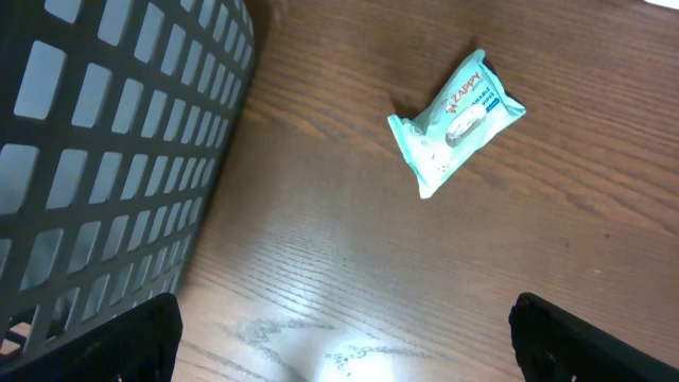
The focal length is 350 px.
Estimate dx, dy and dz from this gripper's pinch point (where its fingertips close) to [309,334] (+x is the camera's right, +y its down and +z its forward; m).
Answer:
(-0.034, 0.113, 0.259)

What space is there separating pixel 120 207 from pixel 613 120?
41.3 centimetres

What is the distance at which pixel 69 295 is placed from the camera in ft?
0.56

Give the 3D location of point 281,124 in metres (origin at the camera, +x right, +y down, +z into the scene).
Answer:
(-0.062, -0.068, 0.349)

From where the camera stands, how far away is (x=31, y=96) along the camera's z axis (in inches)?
4.47

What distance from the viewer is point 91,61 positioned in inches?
5.30

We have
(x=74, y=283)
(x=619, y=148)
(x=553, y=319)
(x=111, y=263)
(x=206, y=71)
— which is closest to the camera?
(x=553, y=319)

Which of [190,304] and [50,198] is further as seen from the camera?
[190,304]

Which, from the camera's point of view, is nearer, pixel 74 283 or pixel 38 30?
pixel 38 30

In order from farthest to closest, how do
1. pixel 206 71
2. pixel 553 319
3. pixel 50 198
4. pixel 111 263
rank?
pixel 206 71 → pixel 111 263 → pixel 50 198 → pixel 553 319

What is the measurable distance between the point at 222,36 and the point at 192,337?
30.1cm

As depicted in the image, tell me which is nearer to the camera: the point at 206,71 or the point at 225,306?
the point at 206,71

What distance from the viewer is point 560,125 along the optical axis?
329 mm

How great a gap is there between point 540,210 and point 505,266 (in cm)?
6.4

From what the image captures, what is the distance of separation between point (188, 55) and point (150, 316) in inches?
6.76

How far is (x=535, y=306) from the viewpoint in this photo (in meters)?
0.08

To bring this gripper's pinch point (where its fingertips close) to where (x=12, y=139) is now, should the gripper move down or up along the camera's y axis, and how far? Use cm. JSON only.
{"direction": "up", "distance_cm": 5.1}

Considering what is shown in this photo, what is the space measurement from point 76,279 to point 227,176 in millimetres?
194

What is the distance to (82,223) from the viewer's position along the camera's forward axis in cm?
16.1

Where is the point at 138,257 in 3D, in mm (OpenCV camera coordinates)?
(-142, 45, 237)

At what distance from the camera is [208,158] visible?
0.31m

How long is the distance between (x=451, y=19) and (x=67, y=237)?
0.35 meters

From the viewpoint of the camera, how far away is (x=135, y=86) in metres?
0.17

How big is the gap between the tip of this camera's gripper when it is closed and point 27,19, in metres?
0.13

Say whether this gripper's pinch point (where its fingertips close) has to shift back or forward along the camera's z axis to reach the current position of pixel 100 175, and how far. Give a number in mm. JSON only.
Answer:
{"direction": "forward", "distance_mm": 70}

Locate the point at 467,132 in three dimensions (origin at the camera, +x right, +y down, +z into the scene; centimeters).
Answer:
(10.9, -5.3, 30.1)

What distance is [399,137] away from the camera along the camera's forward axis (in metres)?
0.31
